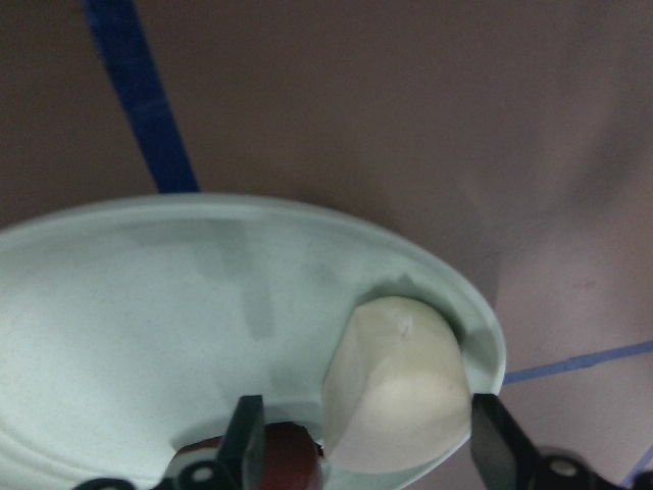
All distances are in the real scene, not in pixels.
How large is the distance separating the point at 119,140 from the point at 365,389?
0.091 metres

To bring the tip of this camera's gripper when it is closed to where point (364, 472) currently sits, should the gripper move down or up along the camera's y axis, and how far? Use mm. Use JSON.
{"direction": "down", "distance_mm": 20}

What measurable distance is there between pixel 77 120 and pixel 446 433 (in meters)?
0.131

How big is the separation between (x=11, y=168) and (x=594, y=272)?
0.184 metres

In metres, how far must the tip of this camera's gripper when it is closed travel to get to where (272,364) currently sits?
0.038

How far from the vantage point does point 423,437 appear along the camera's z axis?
14.4cm

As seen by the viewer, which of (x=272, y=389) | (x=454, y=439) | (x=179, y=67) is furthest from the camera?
(x=272, y=389)

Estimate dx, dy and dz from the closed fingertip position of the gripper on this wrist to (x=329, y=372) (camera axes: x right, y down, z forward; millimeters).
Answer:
(-13, -11, 14)

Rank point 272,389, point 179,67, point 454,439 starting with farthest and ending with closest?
point 272,389 > point 454,439 > point 179,67

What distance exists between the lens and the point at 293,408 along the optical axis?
0.637 feet

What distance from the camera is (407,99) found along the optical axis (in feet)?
0.372

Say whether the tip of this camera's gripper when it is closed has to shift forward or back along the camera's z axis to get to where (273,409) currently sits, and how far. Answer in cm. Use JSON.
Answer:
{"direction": "forward", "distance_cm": 3.1}

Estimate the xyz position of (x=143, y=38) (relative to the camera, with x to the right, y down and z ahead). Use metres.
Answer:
(-0.038, -0.041, 0.094)

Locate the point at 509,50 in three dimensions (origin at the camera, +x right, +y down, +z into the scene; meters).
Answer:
(0.042, -0.045, 0.110)

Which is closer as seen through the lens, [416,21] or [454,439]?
[416,21]

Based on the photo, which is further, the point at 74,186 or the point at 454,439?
the point at 454,439

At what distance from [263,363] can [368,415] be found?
0.049 meters

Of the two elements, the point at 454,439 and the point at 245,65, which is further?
the point at 454,439

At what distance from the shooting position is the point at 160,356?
157 millimetres

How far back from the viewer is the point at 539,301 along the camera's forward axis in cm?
18.0

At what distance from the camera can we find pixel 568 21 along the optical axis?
0.107m

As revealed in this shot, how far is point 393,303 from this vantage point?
0.147m

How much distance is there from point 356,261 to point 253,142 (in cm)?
4.8

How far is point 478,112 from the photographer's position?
0.392 ft

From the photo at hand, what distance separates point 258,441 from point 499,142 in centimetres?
11.0

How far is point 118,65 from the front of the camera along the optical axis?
97mm

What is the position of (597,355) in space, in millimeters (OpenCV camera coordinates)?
(123, 51, 217)
